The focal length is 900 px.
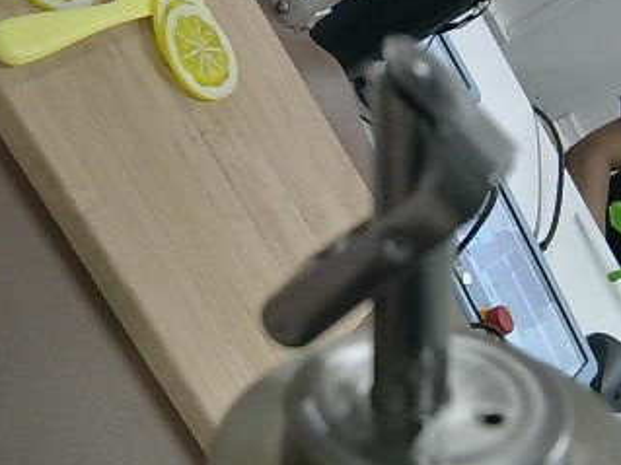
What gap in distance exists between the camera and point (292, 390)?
174mm

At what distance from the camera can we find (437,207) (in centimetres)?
13.2

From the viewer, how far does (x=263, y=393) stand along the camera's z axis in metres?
0.186

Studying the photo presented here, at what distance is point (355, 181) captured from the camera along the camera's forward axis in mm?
601

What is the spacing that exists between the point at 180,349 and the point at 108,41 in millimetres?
164

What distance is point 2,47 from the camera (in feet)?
1.314

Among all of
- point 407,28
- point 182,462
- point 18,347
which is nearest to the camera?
point 18,347

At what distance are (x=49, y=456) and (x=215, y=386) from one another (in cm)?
8.9

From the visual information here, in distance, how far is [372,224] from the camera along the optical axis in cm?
13.8

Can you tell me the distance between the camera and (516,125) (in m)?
1.222

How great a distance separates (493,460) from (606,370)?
0.988m

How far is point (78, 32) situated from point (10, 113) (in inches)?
2.46

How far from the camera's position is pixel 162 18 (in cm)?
49.0

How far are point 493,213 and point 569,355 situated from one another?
178 millimetres

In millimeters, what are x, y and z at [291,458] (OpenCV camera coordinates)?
(-3, 41, 162)

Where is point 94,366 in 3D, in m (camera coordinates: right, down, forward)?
(-0.096, 0.060, 0.403)

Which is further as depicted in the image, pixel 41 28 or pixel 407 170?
pixel 41 28

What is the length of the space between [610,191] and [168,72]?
1280 mm

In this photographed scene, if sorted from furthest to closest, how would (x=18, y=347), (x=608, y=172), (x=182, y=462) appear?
1. (x=608, y=172)
2. (x=182, y=462)
3. (x=18, y=347)

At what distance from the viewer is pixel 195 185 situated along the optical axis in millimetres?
476

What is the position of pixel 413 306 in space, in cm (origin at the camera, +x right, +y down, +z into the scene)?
(1.7, 1.2, 14.4)

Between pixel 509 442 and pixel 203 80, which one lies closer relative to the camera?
pixel 509 442

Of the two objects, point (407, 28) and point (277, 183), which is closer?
point (277, 183)
